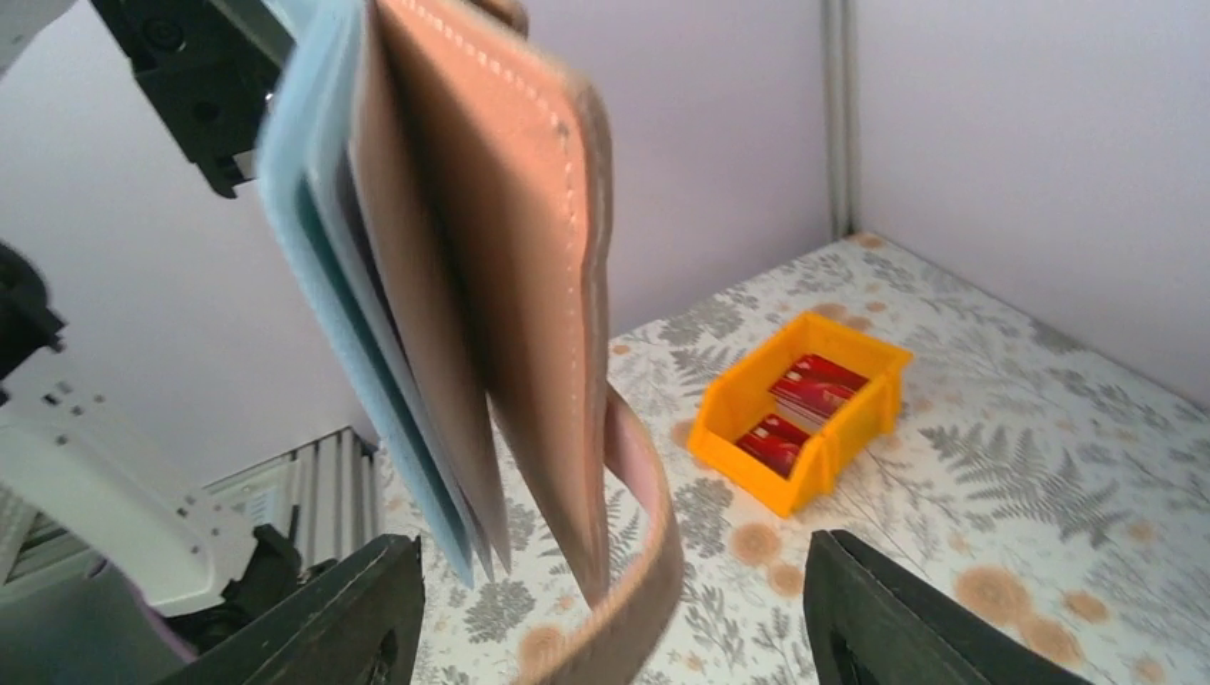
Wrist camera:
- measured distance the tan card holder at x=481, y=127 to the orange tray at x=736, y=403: 545 mm.
